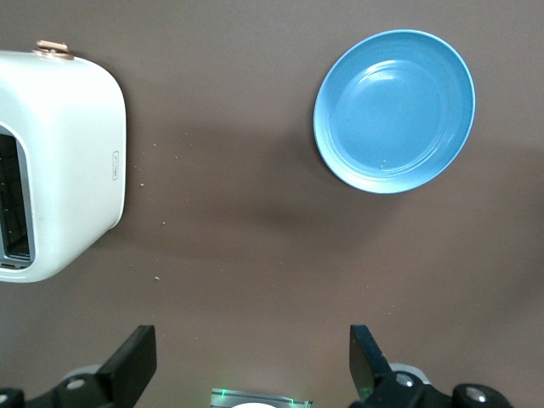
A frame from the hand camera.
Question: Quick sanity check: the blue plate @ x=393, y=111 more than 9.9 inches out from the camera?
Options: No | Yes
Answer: Yes

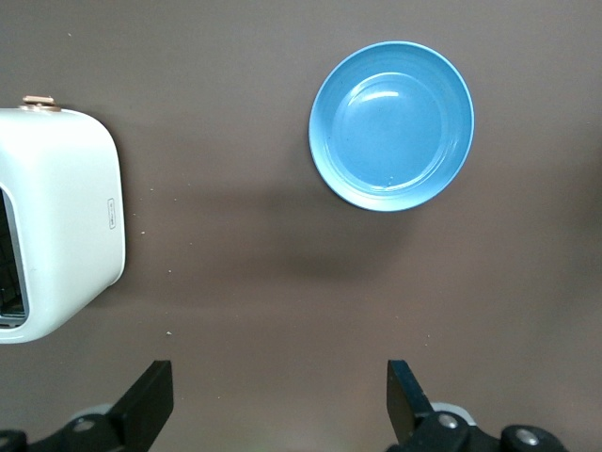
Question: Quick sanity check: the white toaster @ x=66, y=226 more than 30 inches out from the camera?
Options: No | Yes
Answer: No

